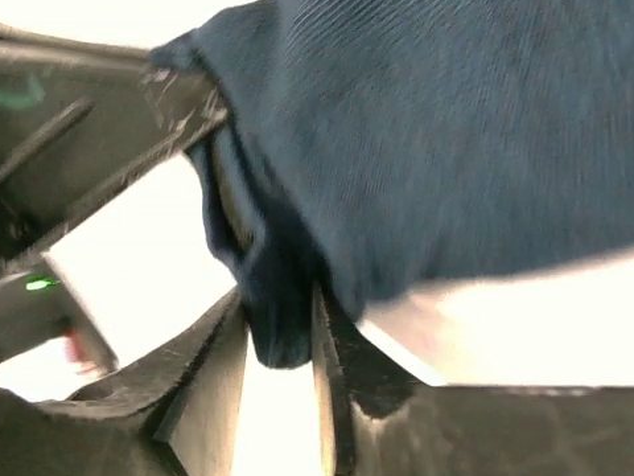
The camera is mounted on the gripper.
- Estimate the distance between the camera and the spot at (138, 273). Report lengths in cm.
- Approx. 27.9 centimeters.
- I'm trying to tell which is farther from the camera, the spot at (526, 46) or the spot at (105, 335).
- The spot at (105, 335).
- From where this photo was taken, how far away is the spot at (40, 168), in cm?
- Approx. 14.5 centimeters.
- does the spot at (350, 61) sit further than 4.5 centimeters away from the lens
- Yep.
- What is the depth value of the spot at (349, 333), in cm?
- Approx. 10.7 centimeters.
- How far does the camera sit from the spot at (505, 315), in cm?
- Approx. 11.4 centimeters.
